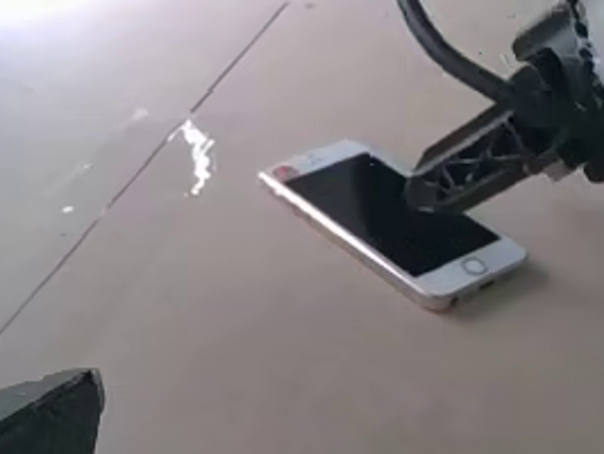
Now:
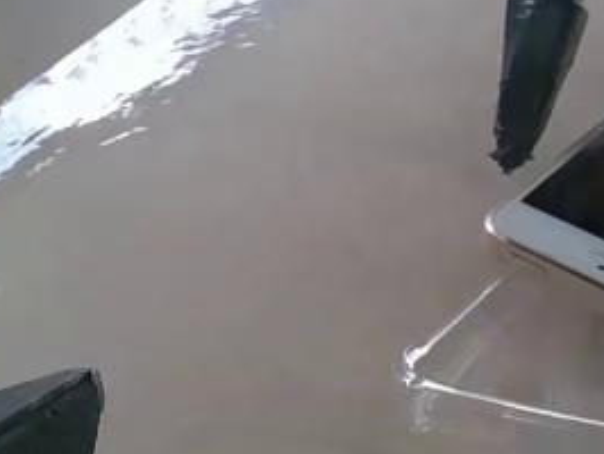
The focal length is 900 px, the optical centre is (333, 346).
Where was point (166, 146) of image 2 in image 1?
out of view
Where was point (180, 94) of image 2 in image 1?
out of view
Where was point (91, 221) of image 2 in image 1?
out of view
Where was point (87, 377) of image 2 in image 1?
on the gripper
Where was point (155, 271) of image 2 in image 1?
out of view
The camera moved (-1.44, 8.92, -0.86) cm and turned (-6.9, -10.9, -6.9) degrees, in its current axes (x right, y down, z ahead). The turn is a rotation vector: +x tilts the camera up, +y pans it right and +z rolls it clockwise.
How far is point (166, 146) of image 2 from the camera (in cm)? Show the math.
In image 1: out of view, so can't triangulate
Depth ≈ 25.0 cm
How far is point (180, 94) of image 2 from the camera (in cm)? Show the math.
In image 1: out of view, so can't triangulate
Depth ≈ 26.8 cm
